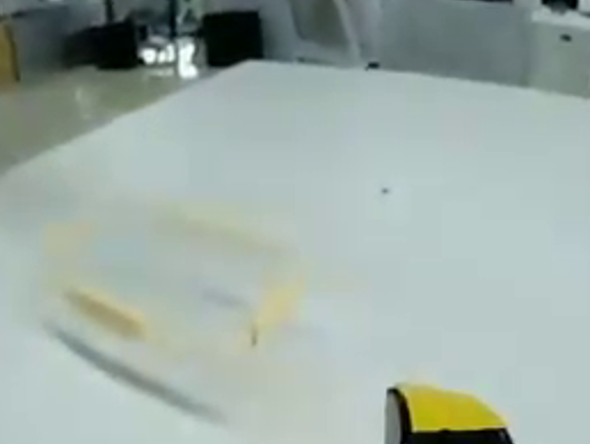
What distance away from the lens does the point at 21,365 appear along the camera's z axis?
0.31 metres

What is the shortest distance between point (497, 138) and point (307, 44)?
1.75 meters

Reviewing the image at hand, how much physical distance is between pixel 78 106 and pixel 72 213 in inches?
130.72

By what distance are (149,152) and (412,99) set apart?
511mm

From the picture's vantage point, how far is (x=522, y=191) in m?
0.56

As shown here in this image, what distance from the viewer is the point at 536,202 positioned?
21.08 inches

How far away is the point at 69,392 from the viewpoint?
0.29 metres

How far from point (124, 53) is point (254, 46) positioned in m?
1.37

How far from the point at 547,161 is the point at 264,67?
0.74 m

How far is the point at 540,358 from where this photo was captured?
0.33 metres

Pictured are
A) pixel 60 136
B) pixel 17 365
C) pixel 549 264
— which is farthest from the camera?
pixel 60 136

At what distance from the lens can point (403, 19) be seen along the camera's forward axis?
1.31m

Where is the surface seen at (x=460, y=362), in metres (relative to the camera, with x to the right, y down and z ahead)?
(0.126, 0.103, 0.334)

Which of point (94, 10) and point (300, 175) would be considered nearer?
point (300, 175)

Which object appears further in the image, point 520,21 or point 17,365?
point 520,21

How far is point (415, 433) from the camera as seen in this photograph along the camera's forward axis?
9.5 cm

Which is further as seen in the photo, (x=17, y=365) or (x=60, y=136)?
(x=60, y=136)

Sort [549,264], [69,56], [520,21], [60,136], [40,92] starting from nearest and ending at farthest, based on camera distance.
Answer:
[549,264]
[520,21]
[60,136]
[40,92]
[69,56]

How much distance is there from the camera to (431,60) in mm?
1308

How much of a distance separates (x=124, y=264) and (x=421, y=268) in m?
0.27

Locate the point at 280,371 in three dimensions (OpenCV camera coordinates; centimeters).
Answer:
(-0.6, 10.4, 33.0)

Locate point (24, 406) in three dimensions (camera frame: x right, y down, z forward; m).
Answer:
(-0.174, 0.132, 0.276)

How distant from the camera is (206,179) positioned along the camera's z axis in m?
0.59
